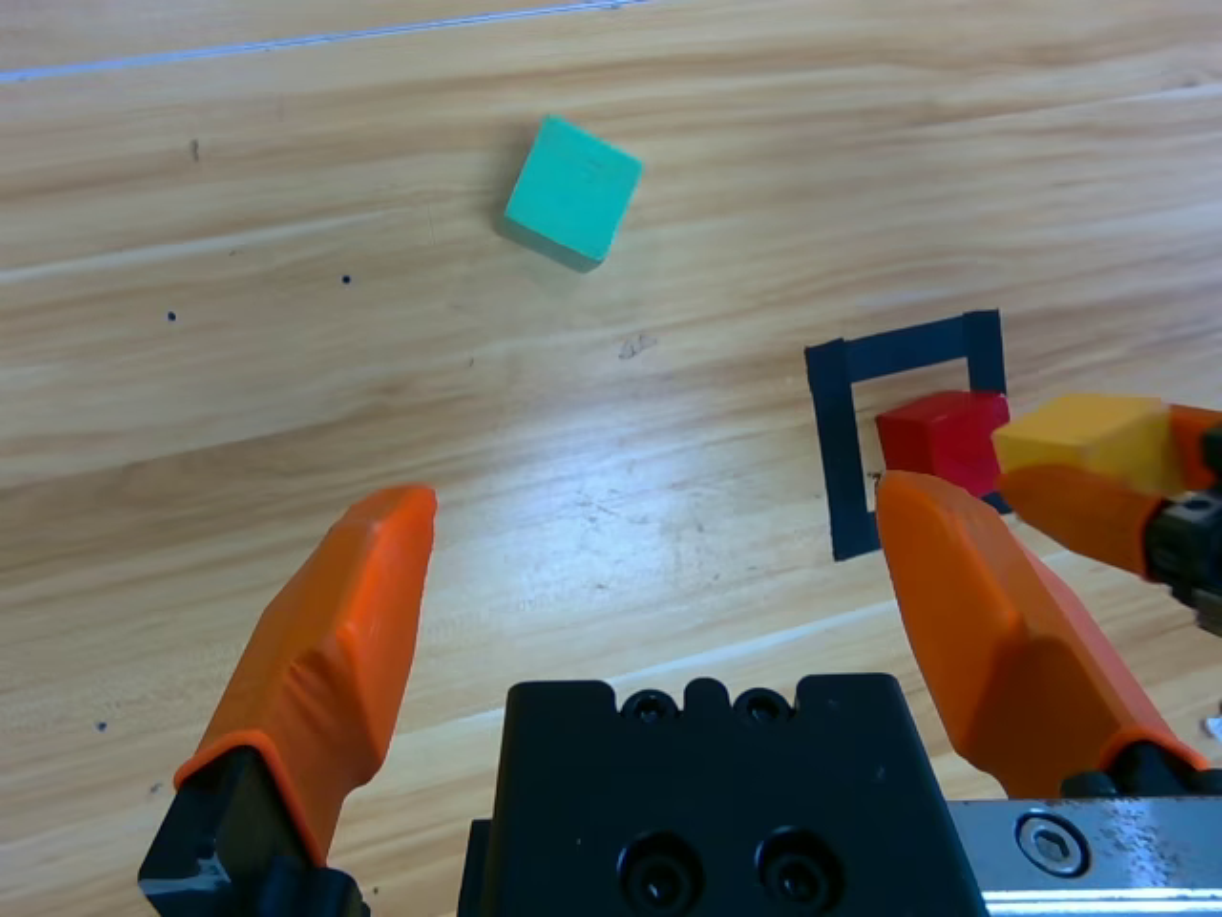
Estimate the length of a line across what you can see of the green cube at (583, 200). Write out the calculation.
True span ≈ 3.9 cm
Edges: (522, 174), (621, 217)
Apparent span = √((621 - 522)² + (217 - 174)²) = 108 px
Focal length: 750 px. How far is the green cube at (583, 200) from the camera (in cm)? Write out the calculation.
Depth = focal length · true span / apparent span = 750 · 3.9 / 108 = 27.1 cm
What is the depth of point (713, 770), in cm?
7.1
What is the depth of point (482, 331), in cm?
31.1
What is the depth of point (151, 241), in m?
0.282
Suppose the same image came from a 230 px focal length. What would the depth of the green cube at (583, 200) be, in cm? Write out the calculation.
Depth = focal length · true span / apparent span = 230 · 3.9 / 108 = 8.3 cm
